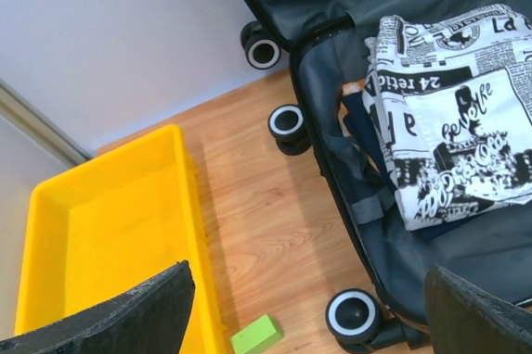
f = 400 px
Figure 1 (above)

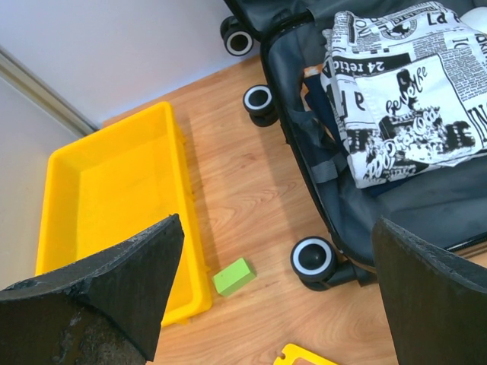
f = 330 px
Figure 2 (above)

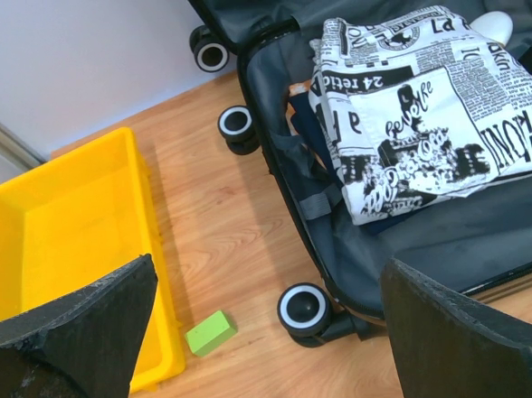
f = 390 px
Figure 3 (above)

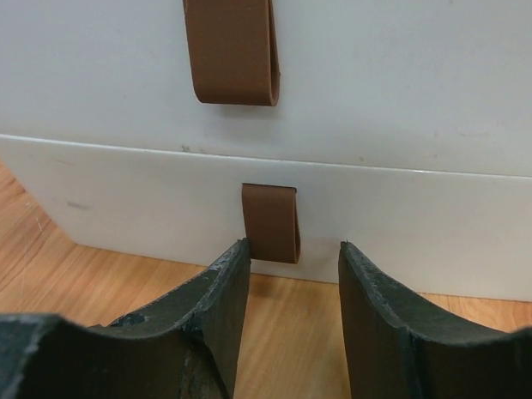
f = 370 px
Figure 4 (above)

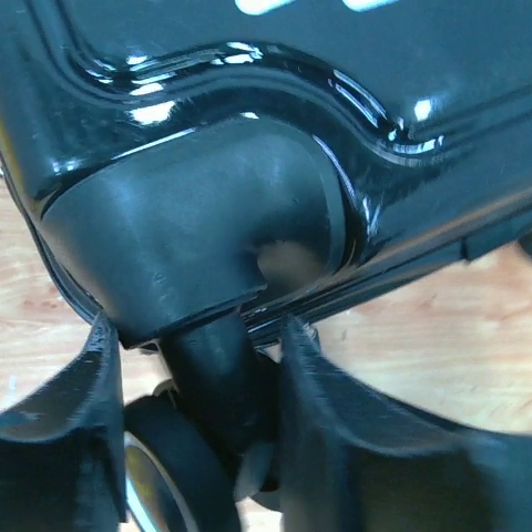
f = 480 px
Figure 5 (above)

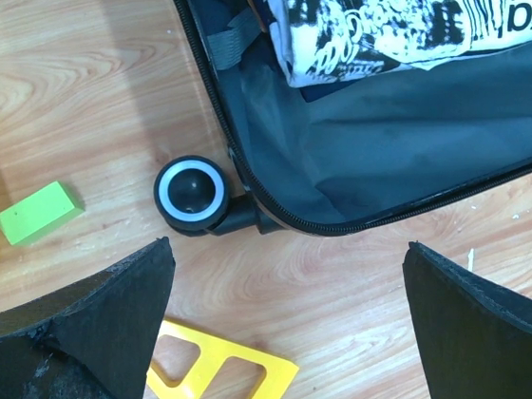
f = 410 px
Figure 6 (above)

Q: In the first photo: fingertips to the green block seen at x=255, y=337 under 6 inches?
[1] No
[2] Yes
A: [1]
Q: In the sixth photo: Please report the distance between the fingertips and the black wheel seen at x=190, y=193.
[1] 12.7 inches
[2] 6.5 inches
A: [2]
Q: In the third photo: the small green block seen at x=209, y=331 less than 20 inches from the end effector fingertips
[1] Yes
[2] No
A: [1]
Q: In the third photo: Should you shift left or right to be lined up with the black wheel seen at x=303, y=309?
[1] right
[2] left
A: [1]
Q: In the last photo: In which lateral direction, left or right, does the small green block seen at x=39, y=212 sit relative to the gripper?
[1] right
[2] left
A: [2]
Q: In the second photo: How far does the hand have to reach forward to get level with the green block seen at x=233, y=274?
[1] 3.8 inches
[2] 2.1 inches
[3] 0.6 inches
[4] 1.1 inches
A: [1]
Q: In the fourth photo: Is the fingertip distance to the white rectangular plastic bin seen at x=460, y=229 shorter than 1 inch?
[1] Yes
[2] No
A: [2]
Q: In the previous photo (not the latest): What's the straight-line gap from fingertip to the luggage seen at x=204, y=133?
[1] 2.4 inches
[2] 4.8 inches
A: [1]
